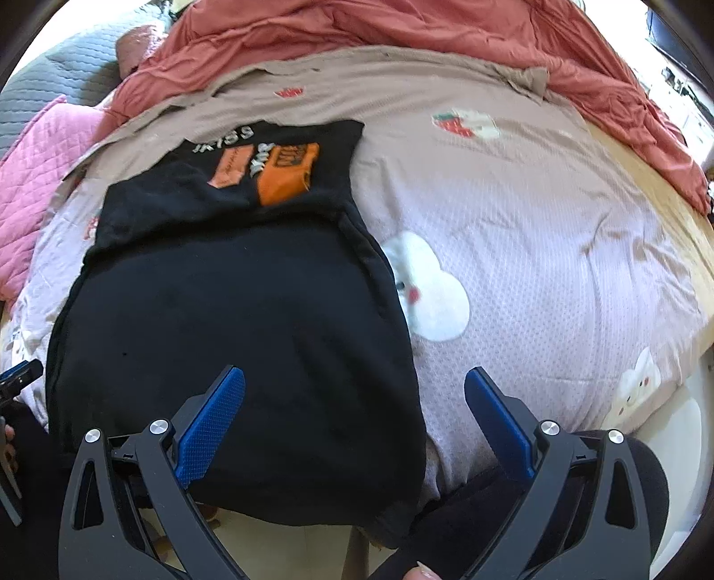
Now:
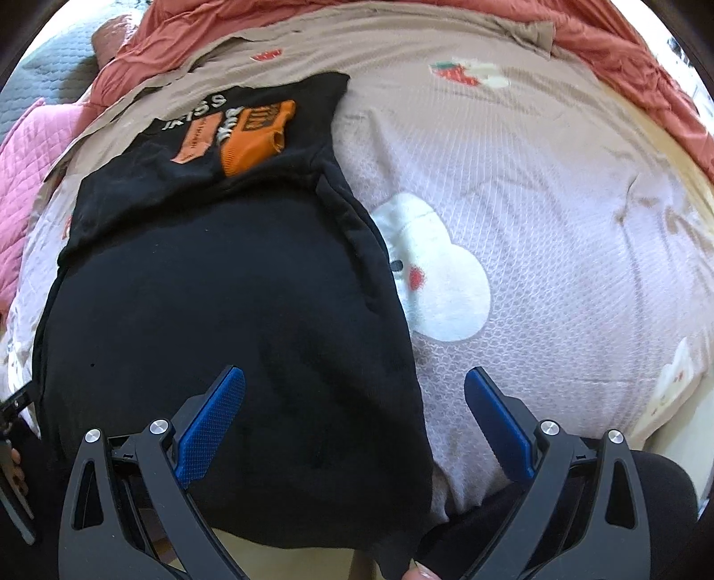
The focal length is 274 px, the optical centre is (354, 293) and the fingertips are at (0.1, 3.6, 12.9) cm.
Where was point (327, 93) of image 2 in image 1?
[346, 139]
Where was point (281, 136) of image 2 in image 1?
[308, 176]
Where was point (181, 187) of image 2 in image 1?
[220, 209]
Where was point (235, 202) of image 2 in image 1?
[268, 227]
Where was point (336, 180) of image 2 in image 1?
[355, 218]
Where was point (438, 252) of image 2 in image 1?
[431, 276]
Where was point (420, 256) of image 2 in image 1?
[418, 279]
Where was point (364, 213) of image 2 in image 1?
[377, 246]
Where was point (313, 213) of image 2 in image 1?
[336, 243]
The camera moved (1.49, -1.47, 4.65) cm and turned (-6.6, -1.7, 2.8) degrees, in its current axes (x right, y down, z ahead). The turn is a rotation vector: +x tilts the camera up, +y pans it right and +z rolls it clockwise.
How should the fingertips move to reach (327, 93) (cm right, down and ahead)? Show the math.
In image 1: (346, 139)
Lens distortion: too large to triangulate
Depth ≈ 20.4 cm
Right of the camera ≈ -2.5 cm
Down from the camera ≈ -18.7 cm
Offset = (right, down, depth) − fingertips = (-2.5, -18.7, 20.4) − (0.1, 3.6, 12.9) = (-2.6, -22.3, 7.5) cm
Is that point where the fingertips would close? no
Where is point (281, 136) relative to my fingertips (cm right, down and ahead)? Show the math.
In image 1: (308, 176)
Lens distortion: too large to triangulate
Depth ≈ 18.7 cm
Right of the camera ≈ -5.8 cm
Down from the camera ≈ -12.5 cm
Offset = (right, down, depth) − fingertips = (-5.8, -12.5, 18.7) − (0.1, 3.6, 12.9) = (-5.9, -16.1, 5.8) cm
Is that point where the fingertips would close? no
